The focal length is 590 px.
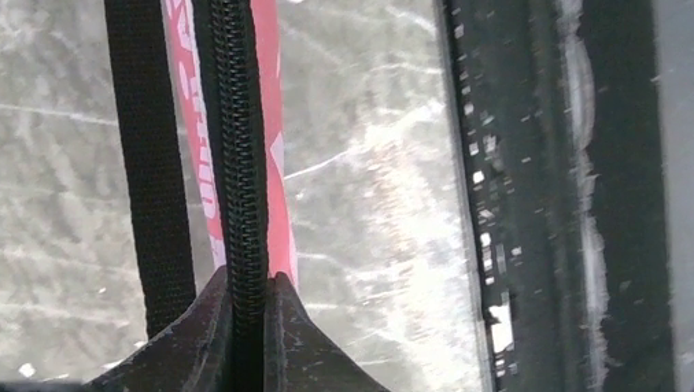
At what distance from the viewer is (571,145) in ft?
1.161

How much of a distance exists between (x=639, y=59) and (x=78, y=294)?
336 mm

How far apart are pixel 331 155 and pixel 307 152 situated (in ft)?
0.043

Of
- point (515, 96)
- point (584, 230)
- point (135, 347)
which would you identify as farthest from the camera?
point (584, 230)

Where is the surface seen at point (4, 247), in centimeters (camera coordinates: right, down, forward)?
(-17.6, 2.6, 28.6)

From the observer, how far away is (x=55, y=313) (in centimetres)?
29.8

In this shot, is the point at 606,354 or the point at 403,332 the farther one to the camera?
the point at 606,354

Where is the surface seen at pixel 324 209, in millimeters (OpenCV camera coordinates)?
(-13, 7, 326)

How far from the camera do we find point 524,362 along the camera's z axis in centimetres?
37.5

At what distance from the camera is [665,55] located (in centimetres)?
35.8

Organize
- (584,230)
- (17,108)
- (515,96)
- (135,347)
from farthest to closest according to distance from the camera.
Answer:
(584,230) > (515,96) > (135,347) > (17,108)

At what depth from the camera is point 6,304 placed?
291mm

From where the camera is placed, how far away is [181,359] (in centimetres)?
8.6

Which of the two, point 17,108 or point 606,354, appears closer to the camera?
point 17,108

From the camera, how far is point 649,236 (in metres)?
0.377

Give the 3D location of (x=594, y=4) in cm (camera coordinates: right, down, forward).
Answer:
(13.4, -10.4, 34.0)

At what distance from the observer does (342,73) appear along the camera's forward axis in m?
0.316

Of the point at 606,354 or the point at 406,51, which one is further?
the point at 606,354

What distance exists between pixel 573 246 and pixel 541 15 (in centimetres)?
13.5

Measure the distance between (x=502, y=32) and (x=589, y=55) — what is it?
53 mm

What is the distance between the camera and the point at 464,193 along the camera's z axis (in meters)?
0.346

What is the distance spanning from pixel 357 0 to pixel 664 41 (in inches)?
7.08

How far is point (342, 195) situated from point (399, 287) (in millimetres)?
65
